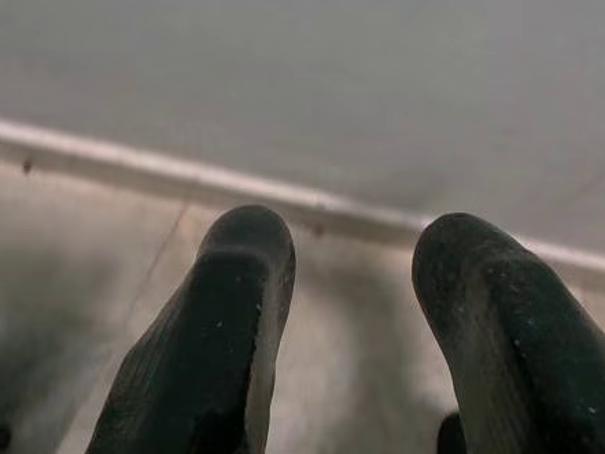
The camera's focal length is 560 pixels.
**Can you tell how far the spot at [377, 52] is from the camera? In meters, please.**
0.401m

**Give me the range from the camera to the spot at [104, 7]. In meters, please.**
0.412m

**Going by depth from the camera, is the spot at [192, 3] the nearer one relative to the spot at [162, 159]? Reply YES or NO.**
YES

**Quick one: depth of the spot at [509, 253]? In meters, please.**
0.082m

**the depth at the spot at [413, 54]? In meters, please.**
0.395m

**Estimate the camera's range to the spot at [209, 237]. In meters, please.**
0.092m

